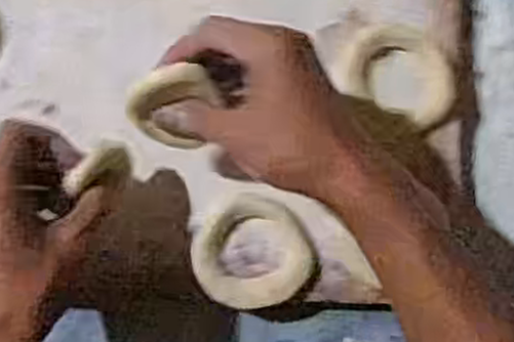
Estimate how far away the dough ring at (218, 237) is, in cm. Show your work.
Edge pixels: (190, 251), (315, 251)
Real size ~ 8.4 cm
Size in the image = 315 - 190 = 125 px
Focal length ~ 780 px
Distance from the camera = focal length * real size / size in the image = 780 * 8.4 / 125 = 52.4 cm
